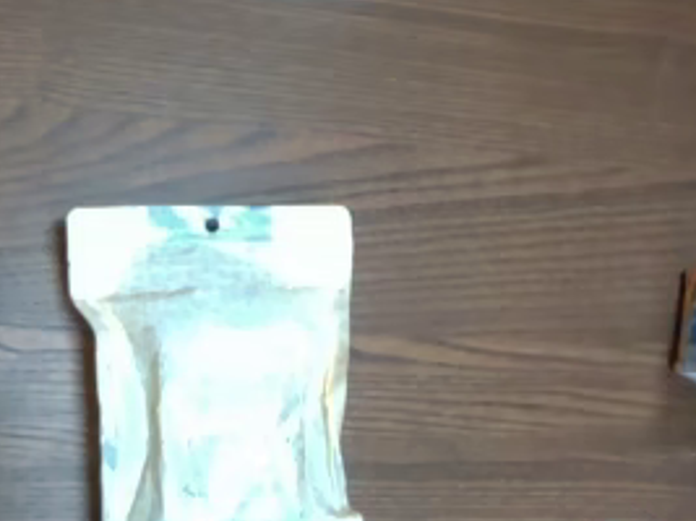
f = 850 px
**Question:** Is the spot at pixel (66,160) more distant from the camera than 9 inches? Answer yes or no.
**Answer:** Yes.

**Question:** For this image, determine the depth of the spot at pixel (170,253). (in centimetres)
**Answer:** ~44.1 centimetres.

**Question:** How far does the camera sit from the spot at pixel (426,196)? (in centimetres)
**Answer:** ~54.5 centimetres.

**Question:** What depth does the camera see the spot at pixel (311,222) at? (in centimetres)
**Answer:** ~47.2 centimetres.

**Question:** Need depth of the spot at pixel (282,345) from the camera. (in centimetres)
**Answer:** ~44.9 centimetres.

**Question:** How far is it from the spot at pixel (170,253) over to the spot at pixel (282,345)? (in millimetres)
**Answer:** ~76 millimetres.

